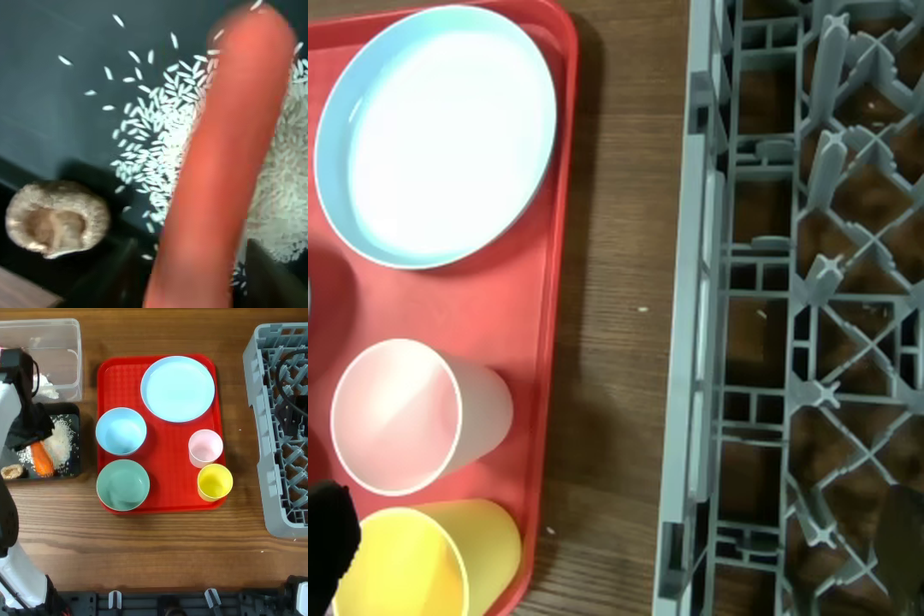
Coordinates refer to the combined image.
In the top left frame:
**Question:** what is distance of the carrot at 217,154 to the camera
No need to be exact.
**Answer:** 108 millimetres

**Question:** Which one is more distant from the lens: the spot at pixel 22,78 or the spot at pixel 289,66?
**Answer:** the spot at pixel 22,78

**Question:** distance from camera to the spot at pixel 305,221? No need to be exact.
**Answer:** 140 millimetres

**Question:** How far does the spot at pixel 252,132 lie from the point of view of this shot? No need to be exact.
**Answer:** 106 millimetres

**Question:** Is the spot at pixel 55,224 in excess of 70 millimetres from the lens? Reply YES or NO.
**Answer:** YES

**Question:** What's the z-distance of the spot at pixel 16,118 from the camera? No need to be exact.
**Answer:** 164 millimetres

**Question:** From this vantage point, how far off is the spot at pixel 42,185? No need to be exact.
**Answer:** 156 millimetres

